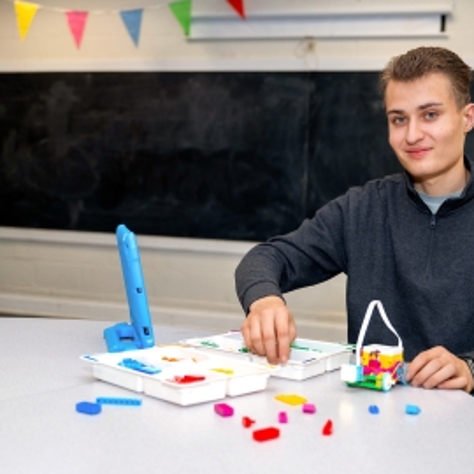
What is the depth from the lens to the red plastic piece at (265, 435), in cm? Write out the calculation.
Edges: (252, 437), (280, 431)
Actual span parallel to the image plane ≈ 3.5 cm
Span in pixels = √((280 − 252)² + (437 − 431)²) = 29 px
Focal length ≈ 830 px
Distance = focal length × actual span / span in pixels = 830 × 3.5 / 29 = 100.2 cm
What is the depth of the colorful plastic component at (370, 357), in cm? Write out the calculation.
Edges: (373, 300), (373, 390)
Actual span parallel to the image plane ≈ 14.2 cm
Span in pixels = 390 − 300 = 90 px
Distance = focal length × actual span / span in pixels = 830 × 14.2 / 90 = 131.0 cm
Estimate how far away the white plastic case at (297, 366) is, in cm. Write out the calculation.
Edges: (182, 341), (350, 359)
Actual span parallel to the image plane ≈ 29.3 cm
Span in pixels = √((350 − 182)² + (359 − 341)²) = 169 px
Distance = focal length × actual span / span in pixels = 830 × 29.3 / 169 = 143.9 cm
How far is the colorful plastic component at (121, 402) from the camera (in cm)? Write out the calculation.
Edges: (96, 400), (142, 402)
Actual span parallel to the image plane ≈ 6.5 cm
Span in pixels = √((142 − 96)² + (402 − 400)²) = 46 px
Distance = focal length × actual span / span in pixels = 830 × 6.5 / 46 = 117.3 cm
